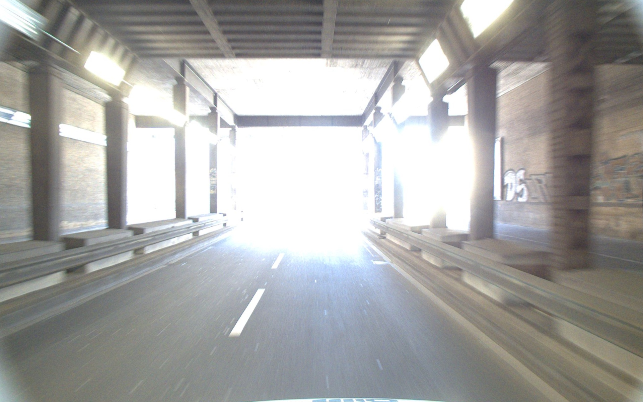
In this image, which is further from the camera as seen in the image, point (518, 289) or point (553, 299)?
point (518, 289)

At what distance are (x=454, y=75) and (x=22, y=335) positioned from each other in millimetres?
8735

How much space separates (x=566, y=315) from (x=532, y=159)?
18.8 m

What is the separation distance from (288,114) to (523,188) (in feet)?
46.8

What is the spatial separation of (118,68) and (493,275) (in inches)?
346

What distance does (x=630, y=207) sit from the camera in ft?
50.9

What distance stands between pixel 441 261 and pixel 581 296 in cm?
568

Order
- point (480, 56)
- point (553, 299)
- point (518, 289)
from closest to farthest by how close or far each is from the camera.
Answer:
1. point (553, 299)
2. point (518, 289)
3. point (480, 56)

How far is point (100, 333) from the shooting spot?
650cm

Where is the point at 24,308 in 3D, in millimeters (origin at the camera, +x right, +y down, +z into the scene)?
(-3972, 1389, 7112)

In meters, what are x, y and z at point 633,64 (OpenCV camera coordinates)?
(7.56, -3.13, 13.32)

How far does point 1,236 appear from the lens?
1828 cm

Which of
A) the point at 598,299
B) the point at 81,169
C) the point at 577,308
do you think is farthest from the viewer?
the point at 81,169

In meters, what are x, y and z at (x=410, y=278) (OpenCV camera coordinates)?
(1.69, 1.55, 10.85)

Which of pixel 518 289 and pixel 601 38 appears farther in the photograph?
pixel 518 289

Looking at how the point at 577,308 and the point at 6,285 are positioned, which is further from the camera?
the point at 6,285

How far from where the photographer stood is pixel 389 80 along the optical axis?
20.6 metres

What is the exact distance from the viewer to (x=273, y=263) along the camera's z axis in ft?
43.0

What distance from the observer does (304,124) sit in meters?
32.9

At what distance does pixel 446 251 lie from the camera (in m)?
10.2

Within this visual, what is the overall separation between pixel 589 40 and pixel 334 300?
4.84 metres

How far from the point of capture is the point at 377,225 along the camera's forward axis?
2121 centimetres

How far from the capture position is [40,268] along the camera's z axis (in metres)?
8.25
